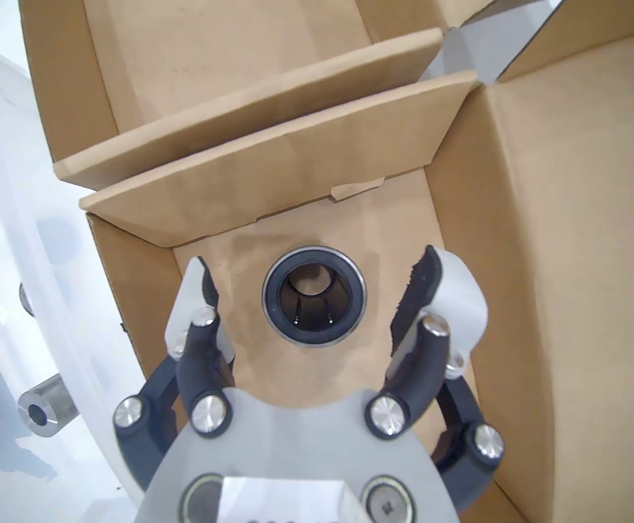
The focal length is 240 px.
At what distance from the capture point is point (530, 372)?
12.8cm

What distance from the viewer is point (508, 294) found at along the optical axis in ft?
0.425

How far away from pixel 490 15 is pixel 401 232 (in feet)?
0.405

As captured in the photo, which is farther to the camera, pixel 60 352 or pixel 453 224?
pixel 453 224

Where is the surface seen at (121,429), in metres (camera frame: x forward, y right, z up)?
(0.066, -0.055, -0.051)

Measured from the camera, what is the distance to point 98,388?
0.099 meters

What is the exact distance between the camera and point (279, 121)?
0.408 ft

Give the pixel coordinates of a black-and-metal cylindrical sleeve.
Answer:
(312, 300)

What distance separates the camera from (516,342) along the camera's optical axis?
133mm

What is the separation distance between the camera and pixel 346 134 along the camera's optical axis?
12.0cm

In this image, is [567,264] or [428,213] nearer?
[567,264]

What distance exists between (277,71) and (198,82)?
0.059 m

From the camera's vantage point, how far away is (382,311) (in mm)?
183

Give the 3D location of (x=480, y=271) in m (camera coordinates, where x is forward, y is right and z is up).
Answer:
(0.147, 0.109, -0.011)

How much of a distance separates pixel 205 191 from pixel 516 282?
0.580 feet

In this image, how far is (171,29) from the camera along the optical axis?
0.166 metres

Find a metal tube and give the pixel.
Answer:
(42, 403)

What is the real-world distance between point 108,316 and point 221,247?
4.57 inches

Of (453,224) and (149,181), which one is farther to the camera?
(453,224)
